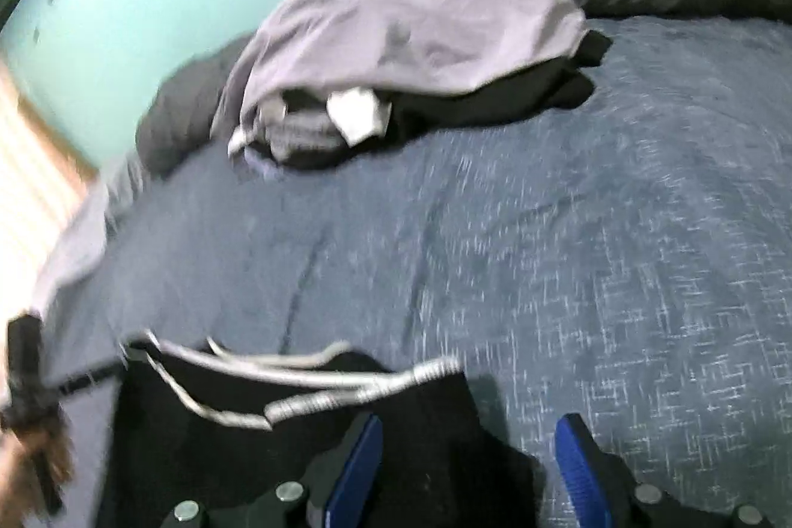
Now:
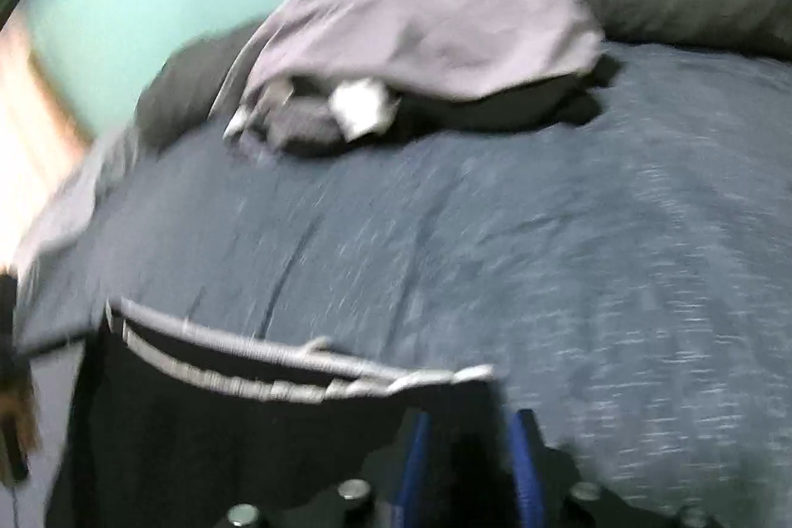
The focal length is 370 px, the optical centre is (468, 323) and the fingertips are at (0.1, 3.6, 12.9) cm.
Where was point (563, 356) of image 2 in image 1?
[569, 340]
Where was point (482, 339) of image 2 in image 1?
[490, 330]
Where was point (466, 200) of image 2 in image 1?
[467, 195]
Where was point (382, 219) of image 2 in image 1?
[388, 221]
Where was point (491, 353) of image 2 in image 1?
[499, 344]
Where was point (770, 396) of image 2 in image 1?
[775, 364]
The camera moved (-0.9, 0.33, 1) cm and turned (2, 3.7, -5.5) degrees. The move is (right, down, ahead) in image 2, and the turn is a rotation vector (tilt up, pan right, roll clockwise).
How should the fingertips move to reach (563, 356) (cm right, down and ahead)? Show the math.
In image 1: (569, 340)
Lens distortion: small
Corrected for the turn = (569, 340) rotated by (-2, -3.7, 5.5) degrees = (541, 361)
Disparity in x = 541 − 563 = -22 px
Pixels from centre = 541 − 468 = 73 px
Depth = (focal length × move right − pixels from centre × move ahead) ÷ disparity = (370 × (-0.9) − 73 × 1) ÷ (-22) = (-333 − 73) ÷ (-22) = -406 ÷ (-22) = 18.5 cm
Right of the camera ≈ 4.9 cm
Down from the camera ≈ 1.7 cm
Offset = (right, down, depth) − fingertips = (4.9, 1.7, 18.5) − (0.1, 3.6, 12.9) = (4.8, -1.9, 5.6) cm
Would closing now pinch that exact spot? no
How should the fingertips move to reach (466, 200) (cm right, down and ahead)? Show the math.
In image 1: (467, 195)
Lens distortion: small
Corrected for the turn = (467, 195) rotated by (-2, -3.7, 5.5) degrees = (455, 208)
Disparity in x = 455 − 466 = -11 px
Pixels from centre = 455 − 468 = -13 px
Depth = (focal length × move right − pixels from centre × move ahead) ÷ disparity = (370 × (-0.9) − (-13) × 1) ÷ (-11) = (-333 − (-13)) ÷ (-11) = -320 ÷ (-11) = 29.1 cm
Right of the camera ≈ -0.1 cm
Down from the camera ≈ -10.1 cm
Offset = (right, down, depth) − fingertips = (-0.1, -10.1, 29.1) − (0.1, 3.6, 12.9) = (-0.2, -13.7, 16.2) cm
Would closing now pinch that exact spot? no
